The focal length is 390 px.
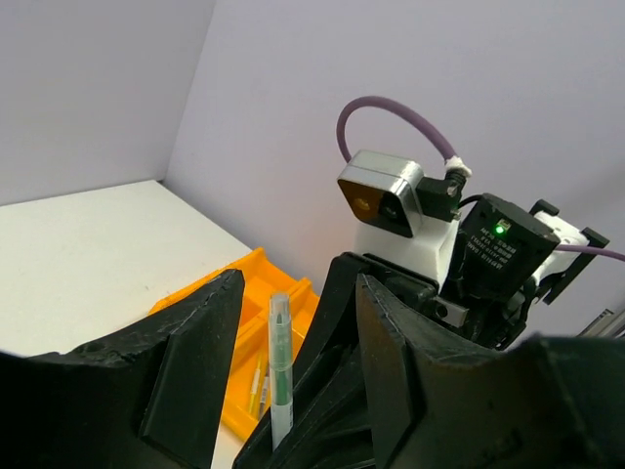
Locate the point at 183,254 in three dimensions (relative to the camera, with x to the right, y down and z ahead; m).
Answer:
(-0.266, 0.034, 0.787)

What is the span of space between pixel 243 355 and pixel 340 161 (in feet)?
1.43

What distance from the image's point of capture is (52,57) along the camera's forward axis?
0.61 m

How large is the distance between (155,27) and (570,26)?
0.72 m

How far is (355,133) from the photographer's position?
779 mm

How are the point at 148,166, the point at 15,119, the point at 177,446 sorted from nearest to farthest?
the point at 177,446
the point at 15,119
the point at 148,166

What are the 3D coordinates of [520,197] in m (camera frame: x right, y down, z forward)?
(0.373, -0.072, 0.686)

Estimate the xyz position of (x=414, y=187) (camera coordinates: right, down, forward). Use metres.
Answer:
(0.050, -0.025, 0.188)

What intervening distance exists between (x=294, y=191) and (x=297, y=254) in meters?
0.15

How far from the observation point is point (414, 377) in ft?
0.20

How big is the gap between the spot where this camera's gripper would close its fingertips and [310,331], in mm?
70

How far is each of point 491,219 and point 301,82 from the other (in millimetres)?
649

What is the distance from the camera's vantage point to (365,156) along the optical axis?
0.20 m

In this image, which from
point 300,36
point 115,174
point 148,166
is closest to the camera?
point 300,36

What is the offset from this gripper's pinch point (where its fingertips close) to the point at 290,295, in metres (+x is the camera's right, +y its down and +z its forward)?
(-0.034, 0.088, 0.549)

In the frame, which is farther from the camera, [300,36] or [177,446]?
[300,36]

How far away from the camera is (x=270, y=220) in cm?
91.7

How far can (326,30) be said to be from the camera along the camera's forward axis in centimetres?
74.5

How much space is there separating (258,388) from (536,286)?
42.2 centimetres

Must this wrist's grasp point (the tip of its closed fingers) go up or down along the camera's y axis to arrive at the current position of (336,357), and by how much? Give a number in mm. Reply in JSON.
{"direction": "down", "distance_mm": 47}

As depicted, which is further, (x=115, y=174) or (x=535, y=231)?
(x=115, y=174)

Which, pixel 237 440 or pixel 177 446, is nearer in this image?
pixel 177 446

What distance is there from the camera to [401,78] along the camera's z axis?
71.4cm

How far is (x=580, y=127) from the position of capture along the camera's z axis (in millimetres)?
622

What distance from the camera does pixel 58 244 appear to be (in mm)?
657

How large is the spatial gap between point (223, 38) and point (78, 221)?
1.608 feet

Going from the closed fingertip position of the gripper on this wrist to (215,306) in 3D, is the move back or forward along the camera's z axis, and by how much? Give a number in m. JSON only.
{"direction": "back", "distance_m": 0.037}
